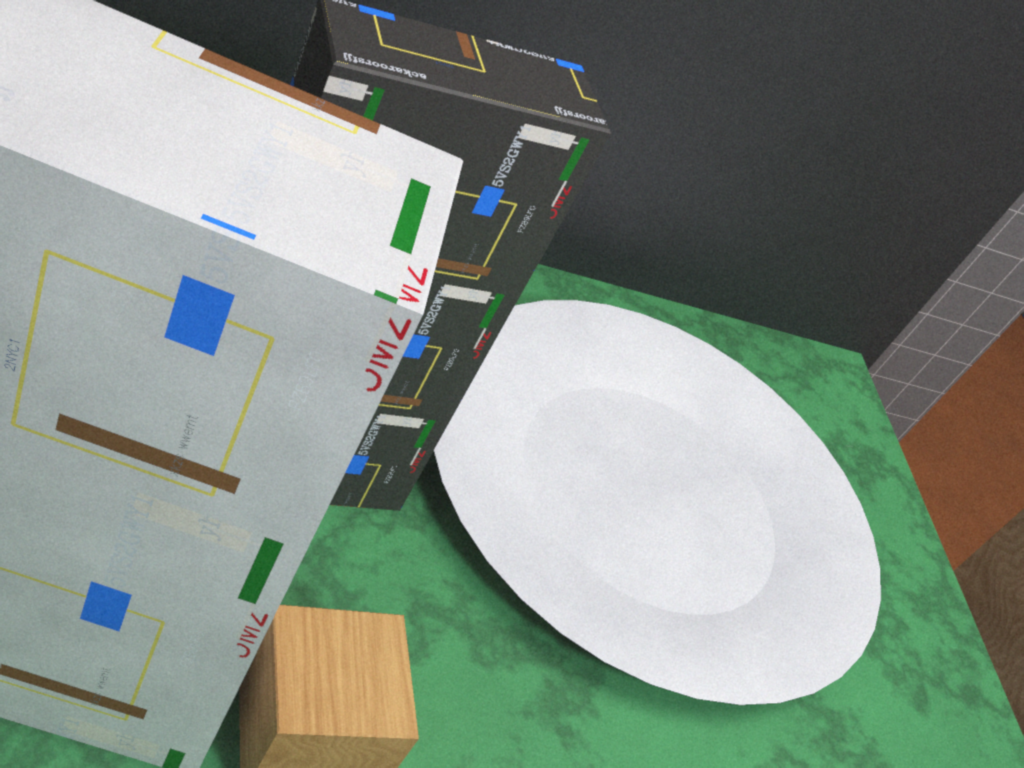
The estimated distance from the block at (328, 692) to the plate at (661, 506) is 208 mm.
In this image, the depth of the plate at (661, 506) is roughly 503 mm.
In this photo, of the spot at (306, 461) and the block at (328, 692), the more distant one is the block at (328, 692).
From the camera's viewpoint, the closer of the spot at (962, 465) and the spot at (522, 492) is the spot at (522, 492).
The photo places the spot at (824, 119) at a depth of 550 mm.
